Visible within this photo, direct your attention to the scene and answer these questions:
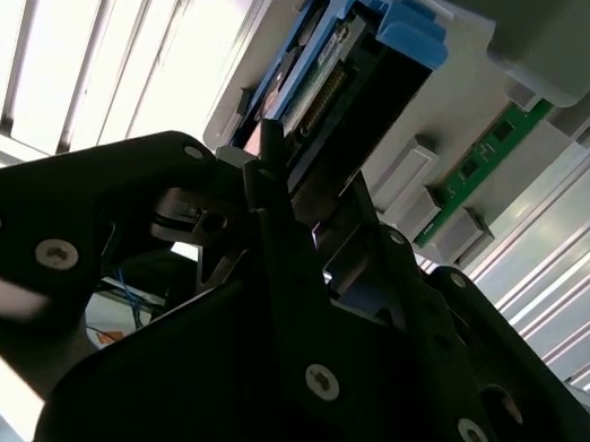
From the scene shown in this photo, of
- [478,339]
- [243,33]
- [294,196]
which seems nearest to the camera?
[478,339]

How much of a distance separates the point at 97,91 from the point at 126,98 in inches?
0.73

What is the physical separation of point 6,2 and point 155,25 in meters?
0.089

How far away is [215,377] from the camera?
6.8cm

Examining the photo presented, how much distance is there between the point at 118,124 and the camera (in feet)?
0.950

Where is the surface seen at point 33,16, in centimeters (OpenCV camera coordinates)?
(-15.6, -12.2, 25.0)

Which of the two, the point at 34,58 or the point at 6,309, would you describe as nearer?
the point at 6,309

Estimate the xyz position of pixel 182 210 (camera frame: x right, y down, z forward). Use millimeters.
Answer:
(-27, -2, 107)

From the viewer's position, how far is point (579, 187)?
31.6cm

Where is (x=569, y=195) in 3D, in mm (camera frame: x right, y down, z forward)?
(190, -18, 319)

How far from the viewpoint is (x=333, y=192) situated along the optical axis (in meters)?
0.135

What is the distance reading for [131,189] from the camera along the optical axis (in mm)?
91

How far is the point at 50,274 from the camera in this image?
0.212 feet

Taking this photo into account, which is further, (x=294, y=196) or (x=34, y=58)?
(x=34, y=58)

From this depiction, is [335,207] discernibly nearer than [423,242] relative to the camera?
Yes

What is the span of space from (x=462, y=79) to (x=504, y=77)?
2.4 centimetres

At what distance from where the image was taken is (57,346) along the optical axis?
6.7cm

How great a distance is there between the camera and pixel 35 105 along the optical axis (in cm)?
28.1

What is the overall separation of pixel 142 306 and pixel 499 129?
1169 millimetres

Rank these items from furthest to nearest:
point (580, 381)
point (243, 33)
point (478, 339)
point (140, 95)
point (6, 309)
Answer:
point (580, 381) > point (140, 95) > point (243, 33) > point (478, 339) > point (6, 309)

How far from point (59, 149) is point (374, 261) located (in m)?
0.268

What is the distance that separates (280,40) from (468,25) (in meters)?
0.105

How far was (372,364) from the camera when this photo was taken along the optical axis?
8.3cm
